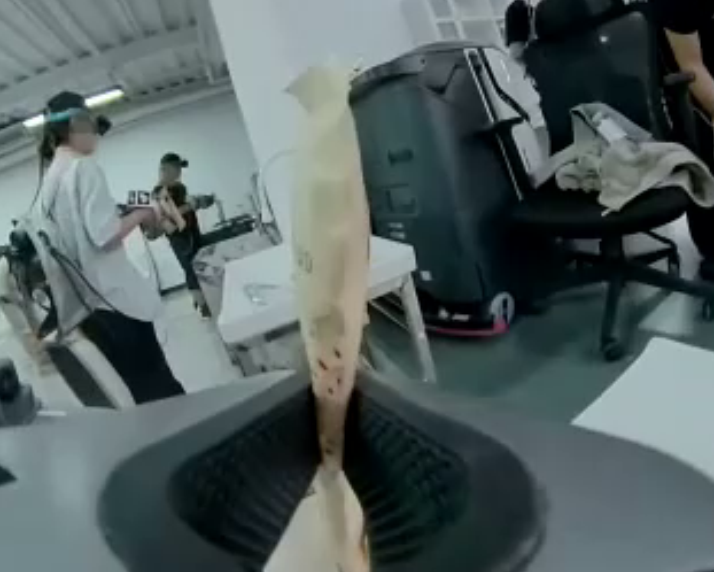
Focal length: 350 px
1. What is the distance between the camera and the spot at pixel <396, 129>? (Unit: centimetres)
110.9
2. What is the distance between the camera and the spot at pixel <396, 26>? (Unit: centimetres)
208.2
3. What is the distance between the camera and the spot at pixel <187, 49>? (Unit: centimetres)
281.3
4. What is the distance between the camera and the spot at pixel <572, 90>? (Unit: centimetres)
100.7
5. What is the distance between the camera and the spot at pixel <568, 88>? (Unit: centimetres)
101.9
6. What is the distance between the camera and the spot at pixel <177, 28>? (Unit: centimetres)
256.0
